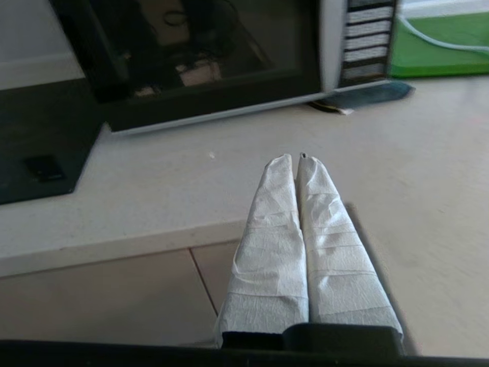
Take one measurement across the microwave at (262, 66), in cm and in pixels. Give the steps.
Real span ≈ 48.2 cm
Opposite edges: (80, 66), (388, 66)
Apparent span = 388 − 80 = 308 px
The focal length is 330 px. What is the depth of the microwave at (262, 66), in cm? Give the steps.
Depth = focal length × real span ÷ apparent span = 330 × 48.2 ÷ 308 = 51.6 cm
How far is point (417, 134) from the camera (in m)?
0.512
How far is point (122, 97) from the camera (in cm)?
50.1
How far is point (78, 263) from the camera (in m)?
0.425
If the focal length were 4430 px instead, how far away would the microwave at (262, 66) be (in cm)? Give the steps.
Depth = focal length × real span ÷ apparent span = 4430 × 48.2 ÷ 308 = 693.3 cm
